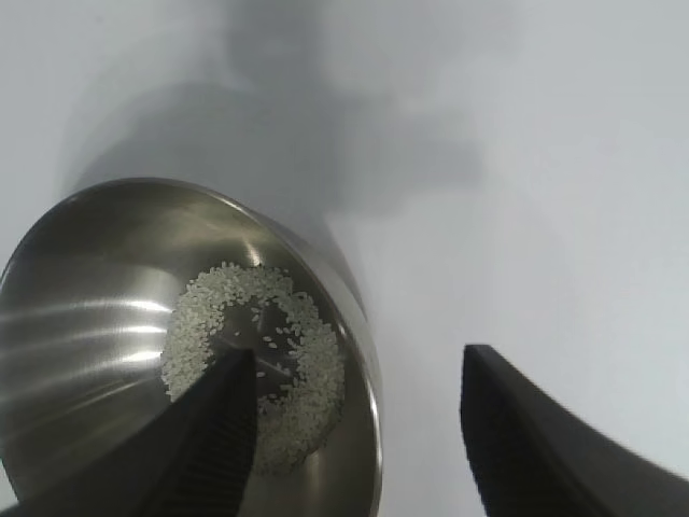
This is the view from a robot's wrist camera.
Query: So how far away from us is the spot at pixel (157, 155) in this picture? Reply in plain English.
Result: The camera is 0.323 meters from the spot at pixel (157, 155).
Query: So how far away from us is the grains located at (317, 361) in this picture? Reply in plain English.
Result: The camera is 0.298 meters from the grains located at (317, 361).
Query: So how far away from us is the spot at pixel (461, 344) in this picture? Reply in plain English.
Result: The camera is 0.282 meters from the spot at pixel (461, 344).
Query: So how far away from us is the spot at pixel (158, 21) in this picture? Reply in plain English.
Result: The camera is 0.320 meters from the spot at pixel (158, 21).
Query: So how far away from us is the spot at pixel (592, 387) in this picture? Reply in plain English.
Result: The camera is 0.267 meters from the spot at pixel (592, 387).
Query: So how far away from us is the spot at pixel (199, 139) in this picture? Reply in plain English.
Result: The camera is 0.316 meters from the spot at pixel (199, 139).
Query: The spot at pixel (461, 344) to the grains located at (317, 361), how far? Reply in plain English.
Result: It's about 0.077 meters.
